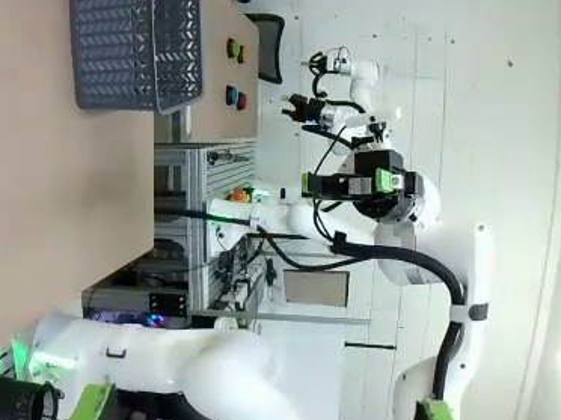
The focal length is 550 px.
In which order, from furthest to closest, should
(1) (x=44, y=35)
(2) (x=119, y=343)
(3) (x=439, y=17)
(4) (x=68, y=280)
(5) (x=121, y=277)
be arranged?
(3) (x=439, y=17) > (5) (x=121, y=277) > (2) (x=119, y=343) > (4) (x=68, y=280) > (1) (x=44, y=35)

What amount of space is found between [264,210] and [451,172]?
5.427 feet

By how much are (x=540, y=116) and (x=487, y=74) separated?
1.408 ft

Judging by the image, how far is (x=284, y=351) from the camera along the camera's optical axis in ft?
6.684

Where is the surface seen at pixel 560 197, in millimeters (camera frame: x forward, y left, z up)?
(3185, -1786, 113)

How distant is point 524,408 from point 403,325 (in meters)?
1.167

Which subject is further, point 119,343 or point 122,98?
point 119,343

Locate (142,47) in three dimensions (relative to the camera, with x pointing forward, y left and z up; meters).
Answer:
(0.697, 0.181, 0.222)

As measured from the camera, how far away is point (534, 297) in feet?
10.898

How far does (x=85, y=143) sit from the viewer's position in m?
0.764

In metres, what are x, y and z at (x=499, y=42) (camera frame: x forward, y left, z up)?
(3.136, -1.372, 1.064)

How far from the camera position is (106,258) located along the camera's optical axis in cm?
84.0

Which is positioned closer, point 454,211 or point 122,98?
point 122,98

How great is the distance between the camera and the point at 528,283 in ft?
10.882

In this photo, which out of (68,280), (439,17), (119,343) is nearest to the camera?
(68,280)

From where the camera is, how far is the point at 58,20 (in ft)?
2.178

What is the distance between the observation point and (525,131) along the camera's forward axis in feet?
10.493

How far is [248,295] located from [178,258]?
1.336 feet

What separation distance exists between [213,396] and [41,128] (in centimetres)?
45.2

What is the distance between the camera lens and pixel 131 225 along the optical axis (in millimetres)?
935

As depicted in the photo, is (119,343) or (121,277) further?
(121,277)

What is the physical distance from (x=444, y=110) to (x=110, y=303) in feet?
7.467

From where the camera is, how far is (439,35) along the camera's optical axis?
10.422 ft
